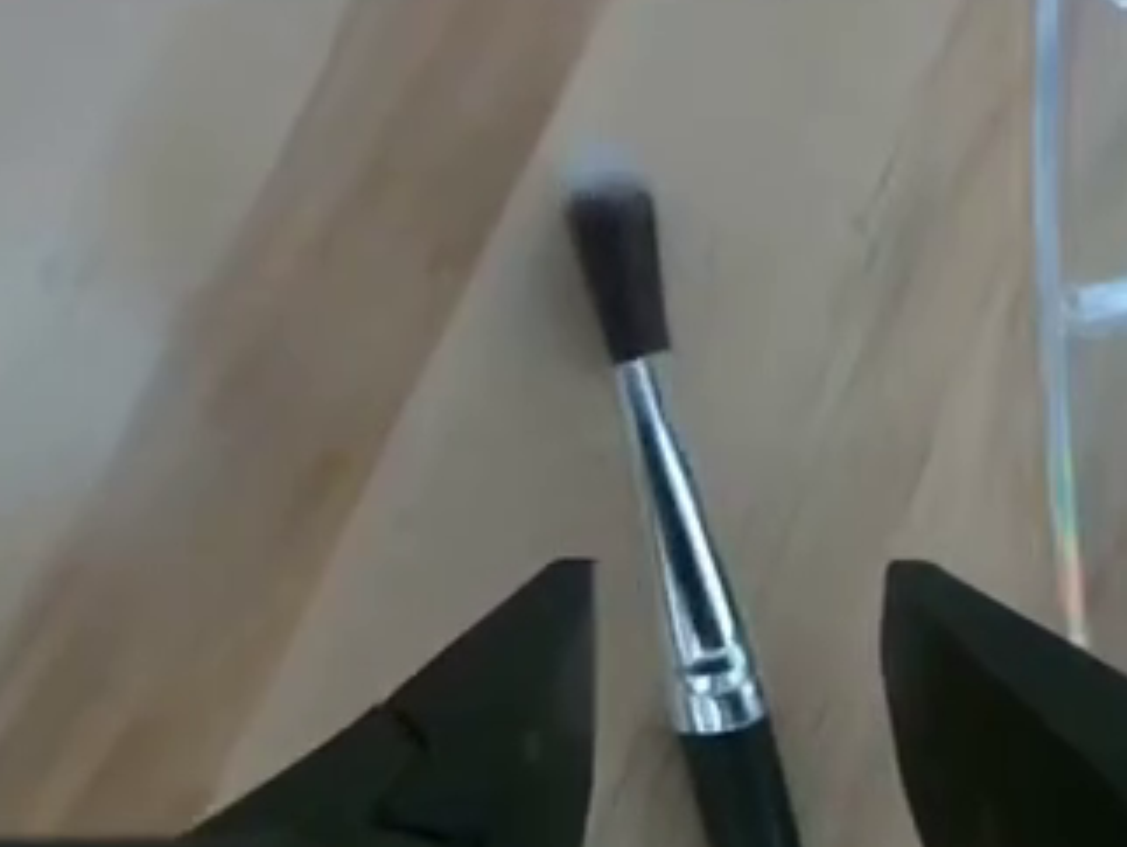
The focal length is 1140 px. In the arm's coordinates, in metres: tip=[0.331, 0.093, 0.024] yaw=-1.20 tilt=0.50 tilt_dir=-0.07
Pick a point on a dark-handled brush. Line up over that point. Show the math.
Dark-handled brush: pixel (673, 537)
Going straight down, the gripper lands at: (662, 599)
Error right in the image ~ 0.002 m
Error up in the image ~ 0.008 m
Image right, in the arm's axes = (cos(yaw), sin(yaw)) = (cos(-1.20), sin(-1.20)) = (0.362, -0.932)
Image up, in the arm's axes = (-sin(yaw), cos(yaw)) = (0.932, 0.362)
Move = error right * image right + error up * image up = 0.002 * (0.362, -0.932) + 0.008 * (0.932, 0.362) = (0.008, 0.001) m
New position = tip + move = (0.331, 0.093) + (0.008, 0.001) = (0.339, 0.094) m
Distance to move = sqrt(0.008**2 + 0.001**2) = 0.008 m
Lined up to begin with (within 0.02 m)? 0.008 < 0.02, so yes
